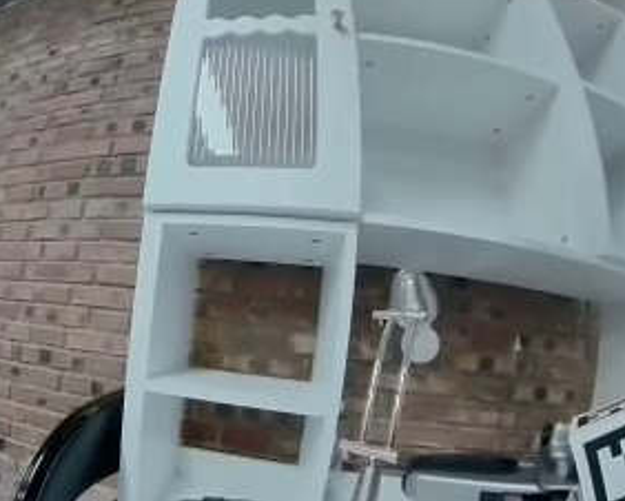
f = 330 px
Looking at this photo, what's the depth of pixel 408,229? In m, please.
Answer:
0.486 metres
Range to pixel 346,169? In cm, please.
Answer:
46.8 centimetres
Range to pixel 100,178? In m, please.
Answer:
0.761 metres
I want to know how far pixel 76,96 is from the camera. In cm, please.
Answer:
81.9 centimetres
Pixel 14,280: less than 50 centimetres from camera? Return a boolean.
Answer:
False
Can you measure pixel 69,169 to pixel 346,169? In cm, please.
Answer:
75.4 centimetres
